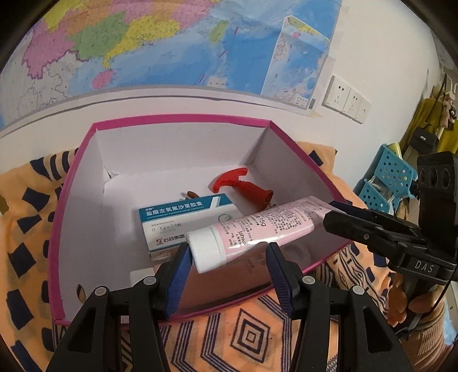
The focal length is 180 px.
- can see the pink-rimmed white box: yes
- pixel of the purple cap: no purple cap in this image
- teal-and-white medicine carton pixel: column 183, row 223
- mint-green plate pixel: not found
